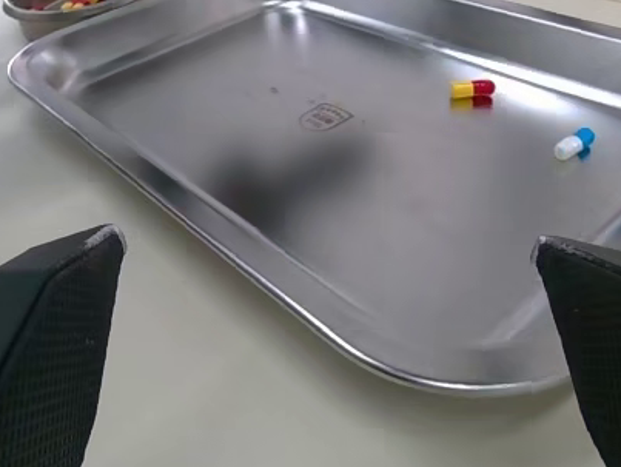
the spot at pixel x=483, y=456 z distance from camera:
14.4 cm.
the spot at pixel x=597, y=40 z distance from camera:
26.9 cm.
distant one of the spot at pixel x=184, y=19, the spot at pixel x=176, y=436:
The spot at pixel x=184, y=19.
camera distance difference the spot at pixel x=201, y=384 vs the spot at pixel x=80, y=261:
8.6 cm.
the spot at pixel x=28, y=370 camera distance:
6.4 cm.
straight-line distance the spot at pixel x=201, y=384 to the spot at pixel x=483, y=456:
7.5 cm.
